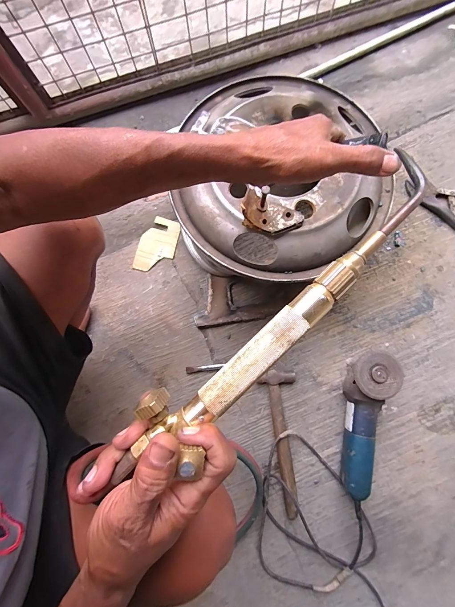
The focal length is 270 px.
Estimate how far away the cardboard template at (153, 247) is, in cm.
69.1
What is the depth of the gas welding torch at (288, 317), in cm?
21.3
